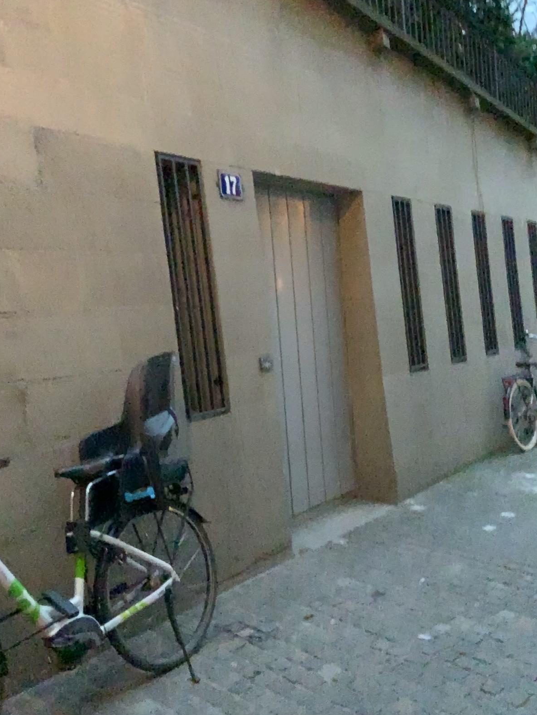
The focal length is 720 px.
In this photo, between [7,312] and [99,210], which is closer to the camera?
[7,312]

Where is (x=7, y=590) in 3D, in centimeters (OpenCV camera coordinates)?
(-91, 81, 255)

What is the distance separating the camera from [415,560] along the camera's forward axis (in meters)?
4.06

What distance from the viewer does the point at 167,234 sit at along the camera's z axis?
151 inches

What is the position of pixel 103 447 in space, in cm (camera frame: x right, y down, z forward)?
(-70, 38, 308)

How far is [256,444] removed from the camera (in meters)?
4.12

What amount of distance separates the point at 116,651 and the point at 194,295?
6.11 feet

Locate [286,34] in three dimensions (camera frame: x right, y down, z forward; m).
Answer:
(0.12, -2.18, 4.81)

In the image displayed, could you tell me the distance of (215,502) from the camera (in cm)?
392

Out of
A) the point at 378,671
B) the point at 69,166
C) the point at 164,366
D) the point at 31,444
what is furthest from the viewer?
the point at 164,366

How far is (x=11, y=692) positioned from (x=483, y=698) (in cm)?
168

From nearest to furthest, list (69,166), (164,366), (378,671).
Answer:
(378,671) < (69,166) < (164,366)

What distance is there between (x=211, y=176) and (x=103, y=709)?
2.74 m

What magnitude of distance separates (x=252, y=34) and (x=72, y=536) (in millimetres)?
3265

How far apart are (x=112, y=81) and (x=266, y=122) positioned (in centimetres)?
126

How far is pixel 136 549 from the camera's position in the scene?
10.1 ft

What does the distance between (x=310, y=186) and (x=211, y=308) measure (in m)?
1.40

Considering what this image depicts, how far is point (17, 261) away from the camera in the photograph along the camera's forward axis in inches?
120

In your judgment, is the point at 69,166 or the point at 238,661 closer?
the point at 238,661

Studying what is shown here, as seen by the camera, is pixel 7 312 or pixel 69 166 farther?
pixel 69 166

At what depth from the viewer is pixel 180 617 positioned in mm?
3352

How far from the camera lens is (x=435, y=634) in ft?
10.3

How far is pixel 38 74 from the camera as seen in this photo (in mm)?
3187
